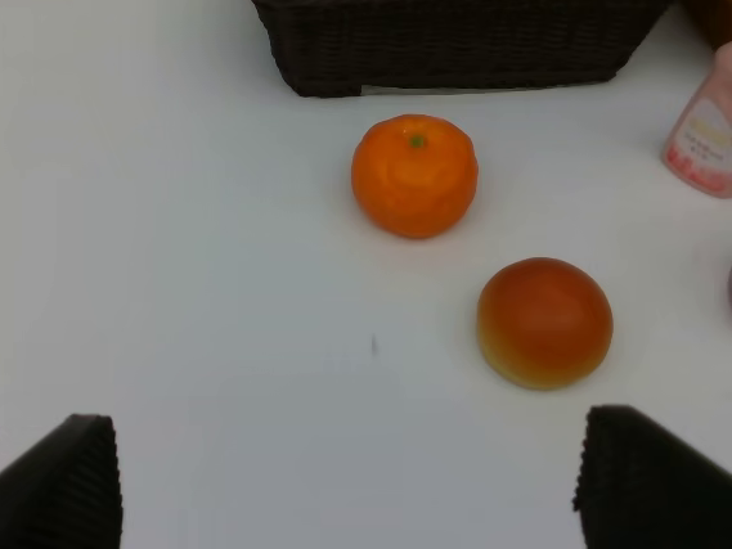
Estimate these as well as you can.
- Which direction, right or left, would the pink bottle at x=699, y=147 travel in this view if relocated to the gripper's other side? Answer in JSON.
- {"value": "left"}
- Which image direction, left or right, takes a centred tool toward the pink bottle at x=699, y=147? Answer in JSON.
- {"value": "right"}
